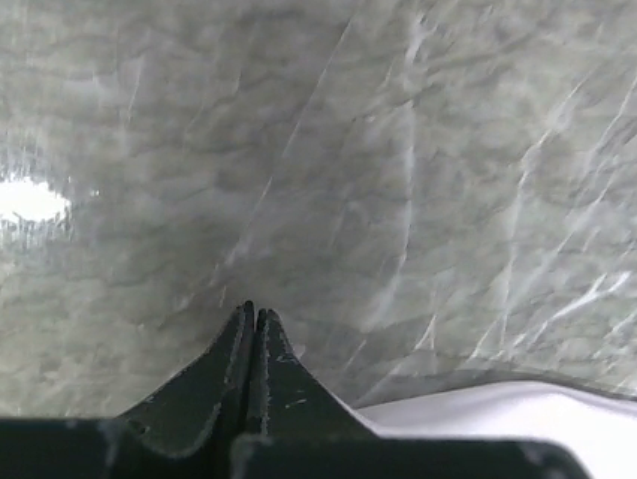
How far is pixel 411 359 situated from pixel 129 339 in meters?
0.084

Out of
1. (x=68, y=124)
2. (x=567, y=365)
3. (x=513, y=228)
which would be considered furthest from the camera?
(x=567, y=365)

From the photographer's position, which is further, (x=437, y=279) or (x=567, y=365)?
(x=567, y=365)

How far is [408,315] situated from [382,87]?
67 mm

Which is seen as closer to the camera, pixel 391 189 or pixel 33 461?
pixel 33 461

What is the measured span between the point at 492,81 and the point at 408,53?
0.078 ft

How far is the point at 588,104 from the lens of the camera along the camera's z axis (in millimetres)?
156

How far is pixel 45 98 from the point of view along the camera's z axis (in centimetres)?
12.0

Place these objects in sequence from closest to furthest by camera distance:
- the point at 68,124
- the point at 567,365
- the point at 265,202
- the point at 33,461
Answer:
the point at 33,461, the point at 68,124, the point at 265,202, the point at 567,365

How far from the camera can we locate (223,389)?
0.090 m

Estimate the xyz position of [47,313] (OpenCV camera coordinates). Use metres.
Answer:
(-0.067, 0.018, 0.141)

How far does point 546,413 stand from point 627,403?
36mm

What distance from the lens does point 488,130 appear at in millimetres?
152

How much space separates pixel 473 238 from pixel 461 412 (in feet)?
0.201

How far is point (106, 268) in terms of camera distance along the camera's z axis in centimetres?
14.0

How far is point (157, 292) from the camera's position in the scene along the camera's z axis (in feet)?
0.481

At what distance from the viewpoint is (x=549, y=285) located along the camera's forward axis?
18.0cm

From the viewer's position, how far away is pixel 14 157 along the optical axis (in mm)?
123

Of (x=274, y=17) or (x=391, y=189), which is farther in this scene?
(x=391, y=189)

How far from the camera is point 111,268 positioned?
14.0 centimetres

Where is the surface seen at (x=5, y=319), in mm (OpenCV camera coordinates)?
(-77, 20, 138)

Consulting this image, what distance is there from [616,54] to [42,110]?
5.45 inches

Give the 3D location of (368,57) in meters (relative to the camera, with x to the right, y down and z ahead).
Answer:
(0.011, -0.041, 0.135)
